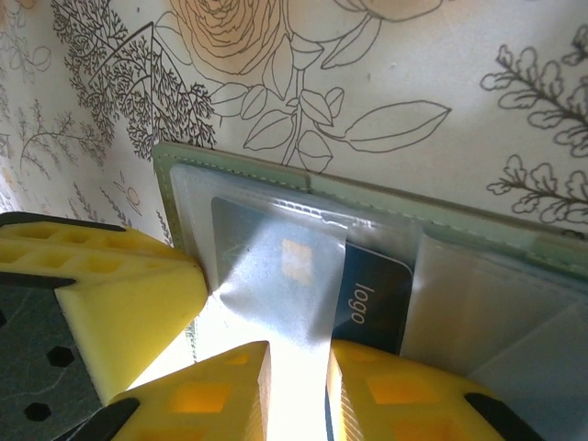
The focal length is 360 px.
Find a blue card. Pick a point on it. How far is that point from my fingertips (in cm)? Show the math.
Where the fingertips would meet: at (301, 356), depth ~ 9.3 cm
Blue card: at (376, 289), depth ~ 7.7 cm
Ahead = object depth - fingertip depth = 7.7 - 9.3 = -1.6 cm
Right of the fingertips ~ 1.6 cm
Down from the fingertips ~ -2.1 cm
Distance = sqrt(ahead**2 + right**2 + down**2) = sqrt((-1.6)**2 + 1.6**2 + (-2.1)**2) = 3.1 cm
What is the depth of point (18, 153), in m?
0.21
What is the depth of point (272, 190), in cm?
8.6
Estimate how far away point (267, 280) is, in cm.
9.8
